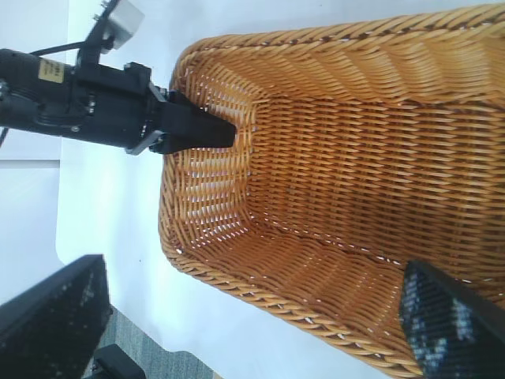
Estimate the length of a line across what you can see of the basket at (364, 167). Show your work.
Physical size: about 18.9 cm
Edges: (332, 27), (332, 344)
Size in the image = 344 - 27 = 317 px
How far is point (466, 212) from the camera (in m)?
0.264
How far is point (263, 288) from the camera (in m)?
0.285
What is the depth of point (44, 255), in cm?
73.0
